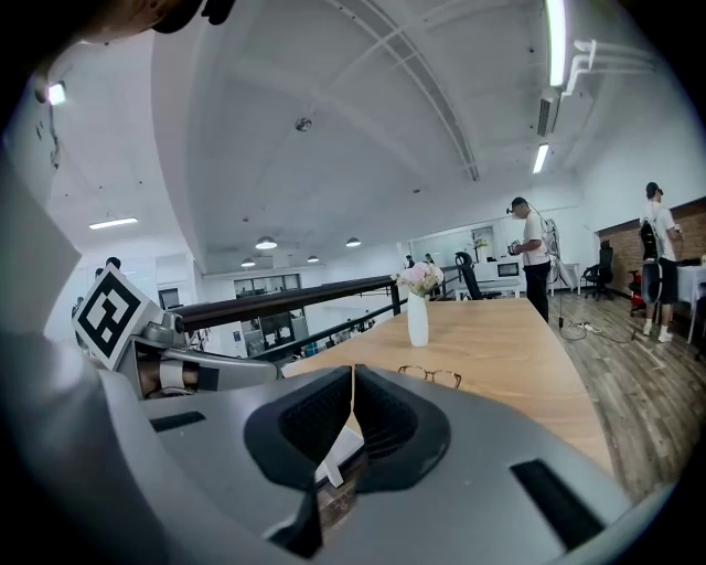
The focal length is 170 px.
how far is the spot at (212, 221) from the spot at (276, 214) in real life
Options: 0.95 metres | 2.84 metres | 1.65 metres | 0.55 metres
1.65 metres
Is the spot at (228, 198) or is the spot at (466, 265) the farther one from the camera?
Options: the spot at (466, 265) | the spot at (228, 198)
the spot at (228, 198)
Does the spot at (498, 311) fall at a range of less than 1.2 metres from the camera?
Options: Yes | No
Yes
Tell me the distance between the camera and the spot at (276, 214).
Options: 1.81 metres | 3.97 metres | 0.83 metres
3.97 metres
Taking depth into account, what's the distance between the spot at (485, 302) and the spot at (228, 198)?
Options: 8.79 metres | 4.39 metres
4.39 metres
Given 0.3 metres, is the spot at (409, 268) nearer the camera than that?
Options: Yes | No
No
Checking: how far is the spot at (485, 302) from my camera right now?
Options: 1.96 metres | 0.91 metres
0.91 metres
